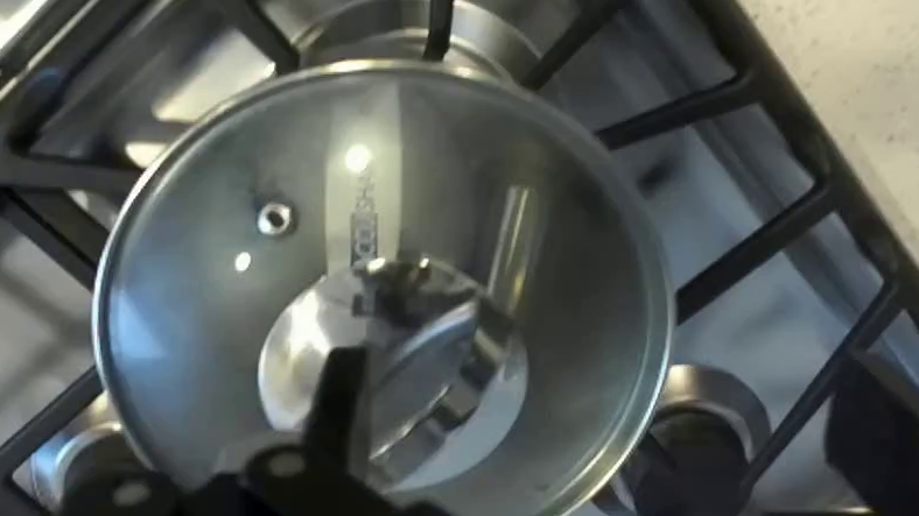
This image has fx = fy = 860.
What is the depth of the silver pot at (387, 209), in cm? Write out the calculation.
Physical span ≈ 16.4 cm
Edges: (110, 239), (669, 341)
Span in the image = √((669 - 110)² + (341 - 239)²) = 568 px
Distance = focal length · physical span / span in the image = 860 · 16.4 / 568 = 24.8 cm
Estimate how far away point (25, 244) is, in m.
0.395
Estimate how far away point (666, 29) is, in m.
0.362
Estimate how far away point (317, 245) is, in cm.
24.0
